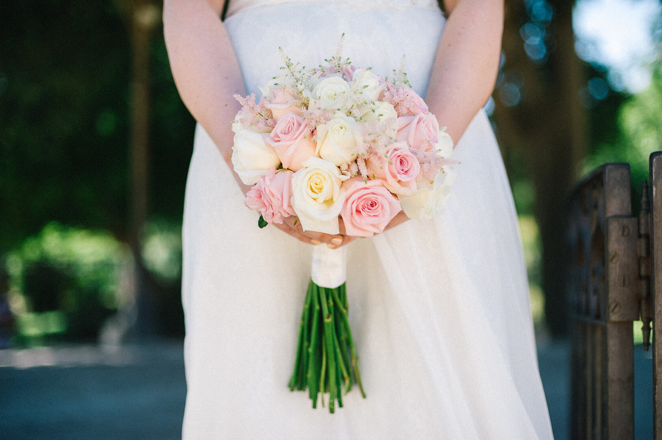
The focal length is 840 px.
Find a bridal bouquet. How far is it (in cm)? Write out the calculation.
Location: (335, 182)
Endpoints: (330, 410), (340, 45)
Apparent size = √((340 − 330)² + (410 − 45)²) = 365 px
True size ≈ 38.3 cm
Depth = focal length × true size ÷ apparent size = 840 × 38.3 ÷ 365 = 88.1 cm
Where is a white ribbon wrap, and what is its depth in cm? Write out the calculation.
Location: (328, 266)
Endpoints: (324, 243), (331, 288)
Apparent size = √((331 − 324)² + (288 − 243)²) = 46 px
True size ≈ 5.2 cm
Depth = focal length × true size ÷ apparent size = 840 × 5.2 ÷ 46 = 95.0 cm
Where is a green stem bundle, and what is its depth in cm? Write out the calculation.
Location: (325, 347)
Endpoints: (324, 288), (329, 411)
Apparent size = √((329 − 324)² + (411 − 288)²) = 123 px
True size ≈ 14.5 cm
Depth = focal length × true size ÷ apparent size = 840 × 14.5 ÷ 123 = 99.0 cm
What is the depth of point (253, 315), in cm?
98.1
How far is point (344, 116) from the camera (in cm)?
85.9
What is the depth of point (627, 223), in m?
1.053
